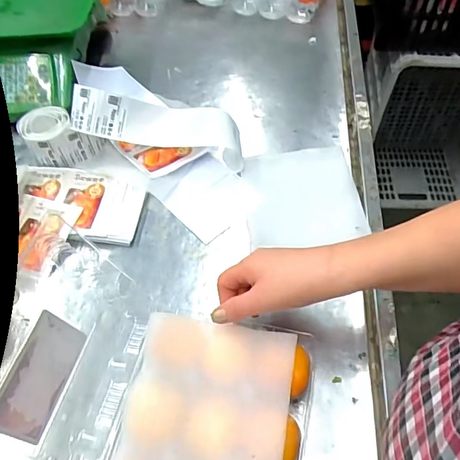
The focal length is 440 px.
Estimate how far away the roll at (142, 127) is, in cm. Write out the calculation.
Edges: (17, 122), (242, 156)
Real size ≈ 32.3 cm
Size in the image = √((242 - 17)² + (156 - 122)²) = 228 px
Distance = focal length · real size / size in the image = 440 · 32.3 / 228 = 62.3 cm
